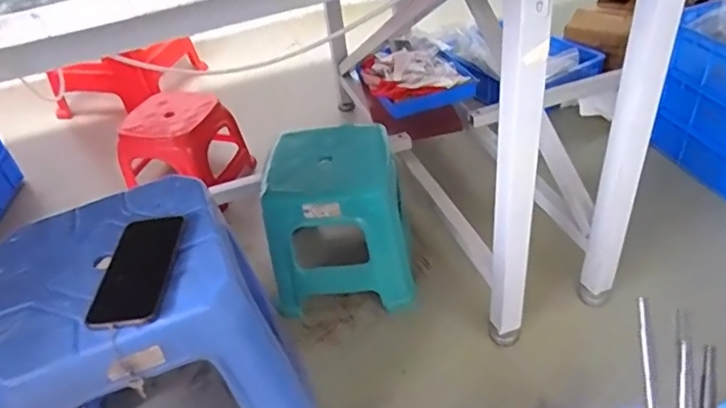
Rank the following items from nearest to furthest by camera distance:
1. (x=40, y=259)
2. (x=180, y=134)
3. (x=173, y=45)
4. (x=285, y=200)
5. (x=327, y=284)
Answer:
(x=40, y=259)
(x=285, y=200)
(x=327, y=284)
(x=180, y=134)
(x=173, y=45)

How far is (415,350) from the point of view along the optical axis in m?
0.996

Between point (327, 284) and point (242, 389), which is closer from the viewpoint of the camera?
point (242, 389)

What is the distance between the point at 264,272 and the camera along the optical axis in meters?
1.275

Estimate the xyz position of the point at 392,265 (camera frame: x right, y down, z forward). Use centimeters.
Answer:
(5.5, 11.3, 102.0)

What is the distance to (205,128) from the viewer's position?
1328mm

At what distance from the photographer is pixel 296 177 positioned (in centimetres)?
96.7

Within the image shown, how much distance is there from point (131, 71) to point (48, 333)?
140.7 centimetres

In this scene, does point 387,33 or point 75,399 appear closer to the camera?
point 75,399

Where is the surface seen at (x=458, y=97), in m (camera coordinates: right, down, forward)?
(0.234, -0.261, 1.366)

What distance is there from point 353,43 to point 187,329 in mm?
1069

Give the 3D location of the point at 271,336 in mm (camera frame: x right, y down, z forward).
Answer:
(-110, 160, 674)

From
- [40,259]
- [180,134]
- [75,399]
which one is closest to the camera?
[75,399]

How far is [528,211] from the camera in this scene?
0.825m

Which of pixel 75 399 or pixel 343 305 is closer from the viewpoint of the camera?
pixel 75 399

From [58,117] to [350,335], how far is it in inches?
51.64

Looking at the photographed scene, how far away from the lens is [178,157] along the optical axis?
129.3 cm

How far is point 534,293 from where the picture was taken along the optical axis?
1122mm

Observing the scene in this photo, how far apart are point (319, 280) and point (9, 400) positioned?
1.911 ft

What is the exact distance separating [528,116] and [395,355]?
501 mm

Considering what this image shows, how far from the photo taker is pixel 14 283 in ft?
2.164

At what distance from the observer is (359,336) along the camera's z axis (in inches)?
42.24

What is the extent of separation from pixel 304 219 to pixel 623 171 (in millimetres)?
524
